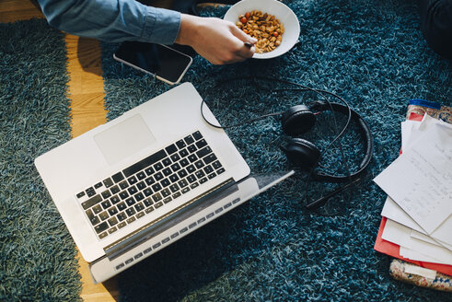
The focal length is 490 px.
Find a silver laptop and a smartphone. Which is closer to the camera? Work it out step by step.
Silver laptop: at (144, 180), depth ≈ 83.5 cm
Smartphone: at (155, 60), depth ≈ 97.5 cm
Comparison: 83.5 < 97.5
Closer: silver laptop
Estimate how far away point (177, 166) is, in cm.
84.4
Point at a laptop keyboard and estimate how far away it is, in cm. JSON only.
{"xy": [150, 184], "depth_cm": 83.4}
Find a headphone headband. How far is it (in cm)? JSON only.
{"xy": [310, 121], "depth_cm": 90.7}
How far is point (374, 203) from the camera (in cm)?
90.8
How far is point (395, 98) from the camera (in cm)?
96.5
